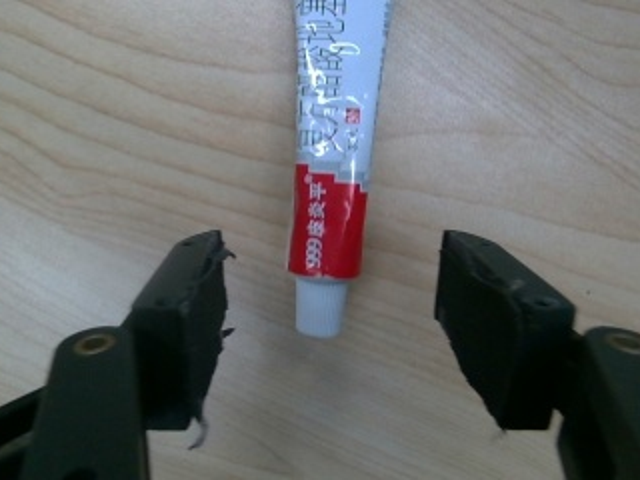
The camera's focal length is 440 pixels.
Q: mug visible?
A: No.
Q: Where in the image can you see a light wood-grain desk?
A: (25, 121)
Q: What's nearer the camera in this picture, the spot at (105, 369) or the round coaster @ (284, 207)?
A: I don't see the round coaster anywhere in the frame.
